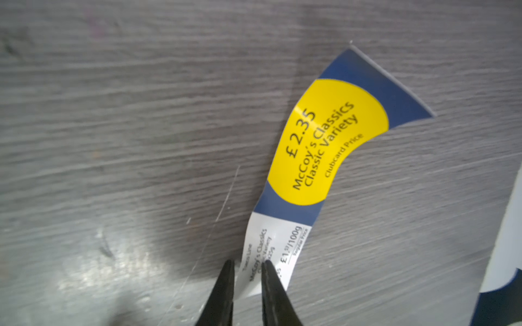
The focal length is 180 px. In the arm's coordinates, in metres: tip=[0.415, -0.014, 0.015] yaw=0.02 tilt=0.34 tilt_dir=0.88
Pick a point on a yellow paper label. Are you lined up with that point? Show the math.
Yellow paper label: at (308, 164)
Going straight down, the gripper lands at: (251, 266)
Gap right in the picture ≈ 0.027 m
Gap up in the picture ≈ 0.050 m
Picture right, in the arm's axes = (cos(yaw), sin(yaw)) = (cos(0.02), sin(0.02)) = (1.000, 0.020)
Picture up, in the arm's axes = (-sin(yaw), cos(yaw)) = (-0.020, 1.000)
Move = gap right × picture right + gap up × picture up = 0.027 × (1.000, 0.020) + 0.050 × (-0.020, 1.000) = (0.026, 0.051) m
New position = tip + move = (0.415, -0.014) + (0.026, 0.051) = (0.441, 0.037) m
Length of the move = √(0.026² + 0.051²) = 0.057 m
Lined up (within 0.02 m)? 0.057 ≥ 0.02, so no
